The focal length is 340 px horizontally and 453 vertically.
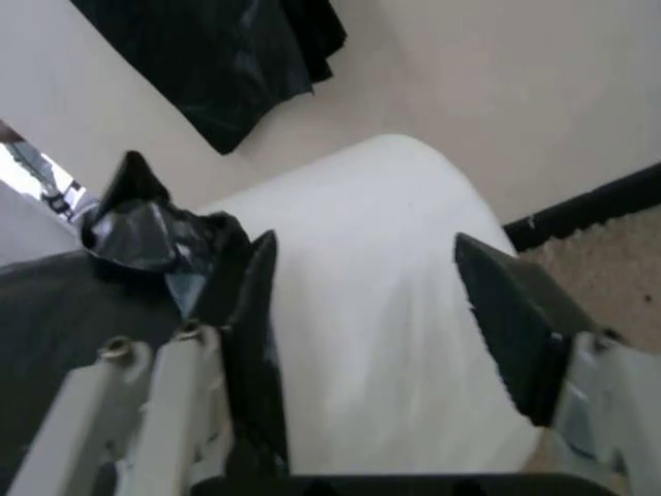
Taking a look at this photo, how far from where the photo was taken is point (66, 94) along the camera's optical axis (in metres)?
0.602

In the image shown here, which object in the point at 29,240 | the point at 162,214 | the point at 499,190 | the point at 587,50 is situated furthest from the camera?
the point at 29,240

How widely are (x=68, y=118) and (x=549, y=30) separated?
2.598 ft

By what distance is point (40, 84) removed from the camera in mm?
603

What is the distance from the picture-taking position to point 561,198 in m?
0.490

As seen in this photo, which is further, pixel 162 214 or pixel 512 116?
pixel 512 116

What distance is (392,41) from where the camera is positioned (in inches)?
16.28

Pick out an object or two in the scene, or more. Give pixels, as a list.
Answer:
- trash bin [383,310]

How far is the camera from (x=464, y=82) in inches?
16.53

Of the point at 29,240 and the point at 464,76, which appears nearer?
the point at 464,76

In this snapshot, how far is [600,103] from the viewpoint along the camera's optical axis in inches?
15.33

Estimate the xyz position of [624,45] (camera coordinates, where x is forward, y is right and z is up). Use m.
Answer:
(0.346, 0.312, 0.160)

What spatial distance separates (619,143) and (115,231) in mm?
539

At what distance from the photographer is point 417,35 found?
399 millimetres

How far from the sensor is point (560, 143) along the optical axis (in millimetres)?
436

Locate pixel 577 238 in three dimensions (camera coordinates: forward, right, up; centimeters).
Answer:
(50.9, 38.7, 1.4)

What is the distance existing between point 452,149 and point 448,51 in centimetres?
11.5

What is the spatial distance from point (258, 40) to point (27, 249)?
123.5cm
